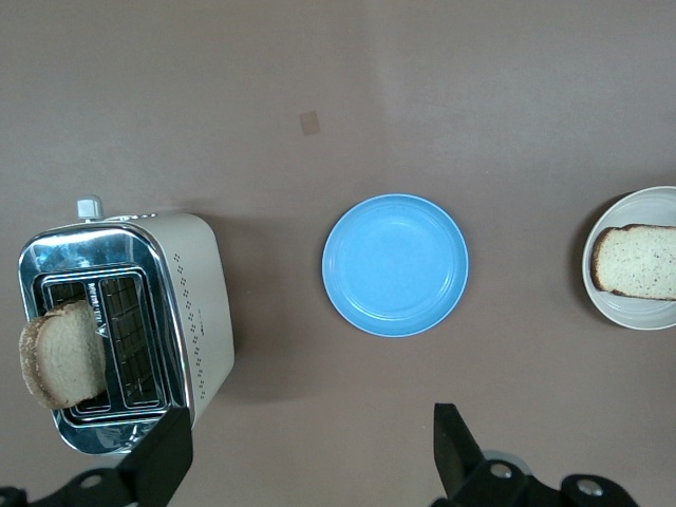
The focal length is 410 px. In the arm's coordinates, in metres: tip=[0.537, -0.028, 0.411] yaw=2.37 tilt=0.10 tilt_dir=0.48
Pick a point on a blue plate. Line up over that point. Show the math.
Blue plate: pixel (395, 263)
Where the gripper would land: (342, 250)
Offset right in the picture ≈ 0.073 m
Offset up in the picture ≈ -0.021 m
Picture right, in the arm's axes = (cos(yaw), sin(yaw)) = (cos(2.37), sin(2.37)) = (-0.717, 0.697)
Picture up, in the arm's axes = (-sin(yaw), cos(yaw)) = (-0.697, -0.717)
Move = offset right · picture right + offset up · picture up = 0.073 · (-0.717, 0.697) + (-0.021) · (-0.697, -0.717) = (-0.038, 0.066) m
New position = tip + move = (0.537, -0.028) + (-0.038, 0.066) = (0.499, 0.038) m
Distance to move = √((-0.038)² + 0.066²) = 0.076 m
Lined up before the move (within 0.02 m)? 0.076 ≥ 0.02, so no
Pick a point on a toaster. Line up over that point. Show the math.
Toaster: pixel (146, 271)
Where the gripper would land: (342, 250)
Offset right in the picture ≈ -0.188 m
Offset up in the picture ≈ 0.008 m, after correcting for the viewing angle (in raw pixels, the point is below the landing spot)
Picture right, in the arm's axes = (cos(yaw), sin(yaw)) = (cos(2.37), sin(2.37)) = (-0.717, 0.697)
Picture up, in the arm's axes = (-sin(yaw), cos(yaw)) = (-0.697, -0.717)
Move = offset right · picture right + offset up · picture up = -0.188 · (-0.717, 0.697) + 0.008 · (-0.697, -0.717) = (0.129, -0.137) m
New position = tip + move = (0.537, -0.028) + (0.129, -0.137) = (0.666, -0.165) m
Distance to move = √(0.129² + (-0.137)²) = 0.188 m
Lined up before the move (within 0.02 m)? 0.188 ≥ 0.02, so no
